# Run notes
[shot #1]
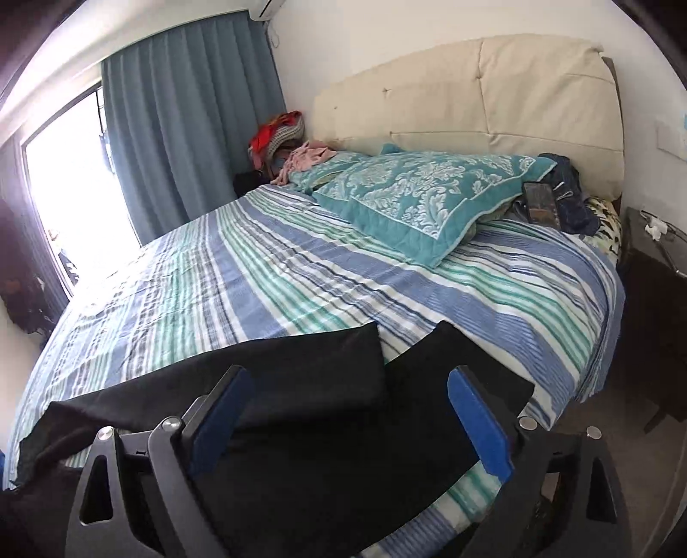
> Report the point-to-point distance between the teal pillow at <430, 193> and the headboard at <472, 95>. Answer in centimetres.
The distance is about 47.1 cm.
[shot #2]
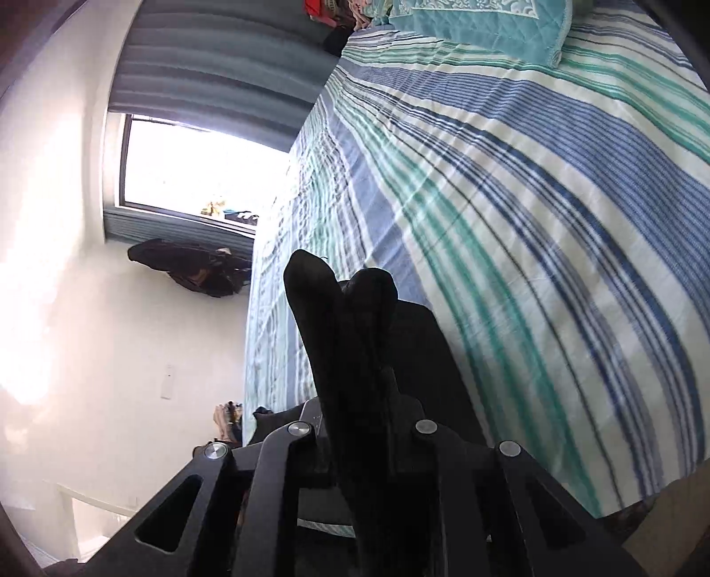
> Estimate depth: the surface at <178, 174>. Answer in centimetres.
That's 256.3 cm.
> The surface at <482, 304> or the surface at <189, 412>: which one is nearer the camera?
Looks like the surface at <482, 304>.
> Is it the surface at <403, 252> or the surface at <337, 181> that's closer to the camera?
The surface at <403, 252> is the nearer one.
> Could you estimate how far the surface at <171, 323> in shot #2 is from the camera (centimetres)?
I'd say 221.9 cm.
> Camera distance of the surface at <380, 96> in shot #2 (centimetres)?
44.7 cm or so.
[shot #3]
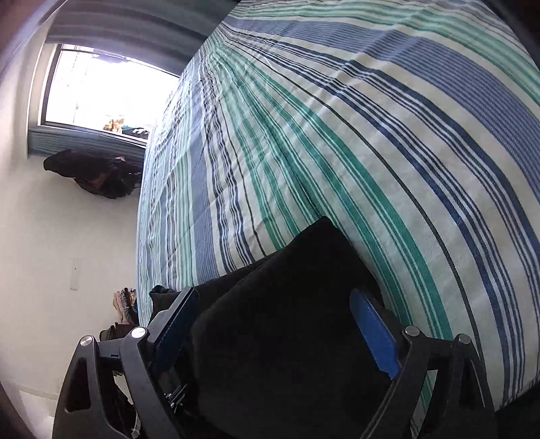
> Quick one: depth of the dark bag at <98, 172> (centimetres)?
Approximately 163.0 cm.
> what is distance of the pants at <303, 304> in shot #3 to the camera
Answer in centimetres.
Maybe 14.7 cm.
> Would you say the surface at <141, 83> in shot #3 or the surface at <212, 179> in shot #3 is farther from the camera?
That's the surface at <141, 83> in shot #3.
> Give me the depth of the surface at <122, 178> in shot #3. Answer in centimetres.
Maybe 189.5 cm.
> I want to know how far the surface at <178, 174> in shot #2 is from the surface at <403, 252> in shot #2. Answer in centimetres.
Around 359.5 cm, point to point.
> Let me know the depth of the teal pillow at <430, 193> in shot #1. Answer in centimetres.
The teal pillow at <430, 193> in shot #1 sits about 45.4 cm away.
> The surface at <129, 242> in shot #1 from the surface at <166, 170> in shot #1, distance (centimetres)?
94.4 cm or so.
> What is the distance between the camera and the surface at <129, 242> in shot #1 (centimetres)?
Roughly 202.5 cm.
